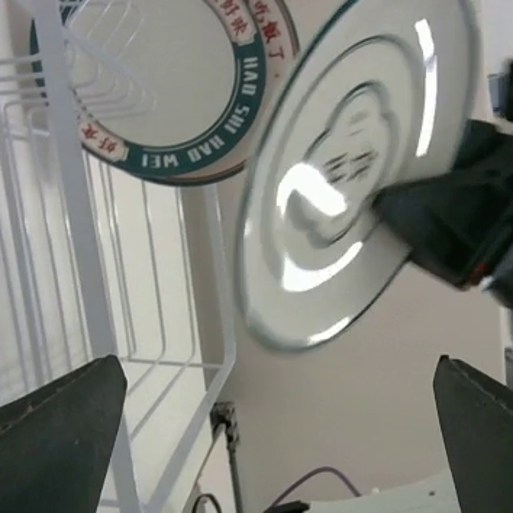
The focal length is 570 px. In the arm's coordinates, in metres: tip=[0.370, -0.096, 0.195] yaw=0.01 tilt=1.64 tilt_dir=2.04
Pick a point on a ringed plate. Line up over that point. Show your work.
Ringed plate: at (339, 168)
Spot straight below the gripper: left of the picture
Offset right in the picture ≈ -0.025 m (measured in the arm's xy plane; from this camera angle, the point appears right of the landing spot)
Offset up in the picture ≈ 0.124 m
Picture right, in the arm's axes = (cos(yaw), sin(yaw)) = (cos(0.01), sin(0.01)) = (1.000, 0.010)
Picture up, in the arm's axes = (-sin(yaw), cos(yaw)) = (-0.010, 1.000)
Move = offset right * picture right + offset up * picture up = -0.025 * (1.000, 0.010) + 0.124 * (-0.010, 1.000) = (-0.026, 0.124) m
New position = tip + move = (0.370, -0.096) + (-0.026, 0.124) = (0.344, 0.028) m
Length of the move = sqrt((-0.026)^2 + 0.124^2) = 0.127 m
Lined up to begin with (within 0.02 m)? 0.127 >= 0.02, so no
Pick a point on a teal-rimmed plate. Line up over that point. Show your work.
Teal-rimmed plate: at (173, 74)
Spot straight below the gripper: left of the picture
Offset right in the picture ≈ -0.075 m (measured in the arm's xy plane; from this camera angle, the point appears right of the landing spot)
Offset up in the picture ≈ 0.364 m
Picture right, in the arm's axes = (cos(yaw), sin(yaw)) = (cos(0.01), sin(0.01)) = (1.000, 0.010)
Picture up, in the arm's axes = (-sin(yaw), cos(yaw)) = (-0.010, 1.000)
Move = offset right * picture right + offset up * picture up = -0.075 * (1.000, 0.010) + 0.364 * (-0.010, 1.000) = (-0.079, 0.363) m
New position = tip + move = (0.370, -0.096) + (-0.079, 0.363) = (0.291, 0.267) m
Length of the move = sqrt((-0.079)^2 + 0.363^2) = 0.371 m
Lined up to begin with (within 0.02 m)? 0.371 >= 0.02, so no
